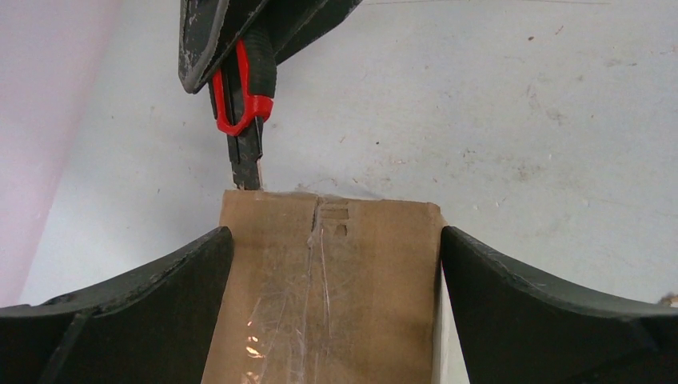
gripper pushed 9 centimetres where it points... still short of the red-and-black utility knife? Yes or no?
no
What's the camera's distance to the taped cardboard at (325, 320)? In centimetres, please.
about 14 centimetres
What's the horizontal offset of the red-and-black utility knife from the tool tip in this view? In centimetres, please.
left: 4 centimetres
